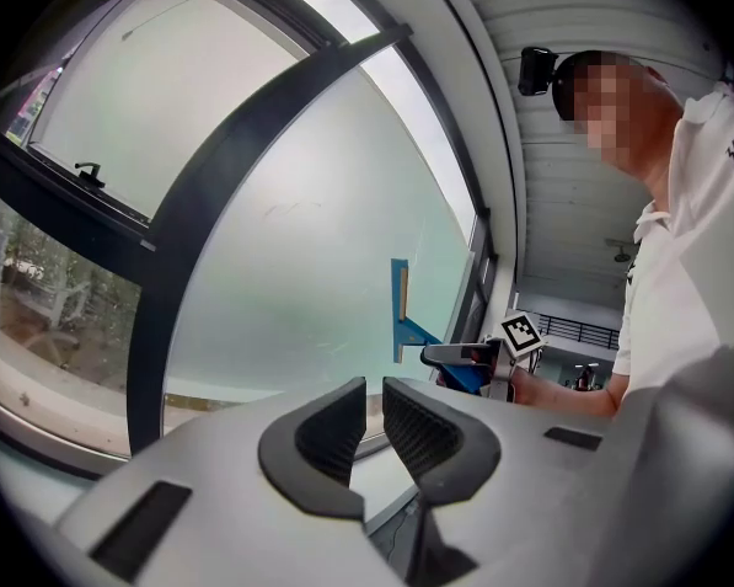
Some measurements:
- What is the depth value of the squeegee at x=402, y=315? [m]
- Maybe 0.293 metres.
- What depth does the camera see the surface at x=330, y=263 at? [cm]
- I'd estimate 60.3 centimetres.
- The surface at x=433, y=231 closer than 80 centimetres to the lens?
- no
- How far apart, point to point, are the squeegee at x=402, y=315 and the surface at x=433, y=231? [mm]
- It's about 922 millimetres.
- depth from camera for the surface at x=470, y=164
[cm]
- The depth is 123.5 centimetres.
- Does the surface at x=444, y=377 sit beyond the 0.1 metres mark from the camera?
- yes
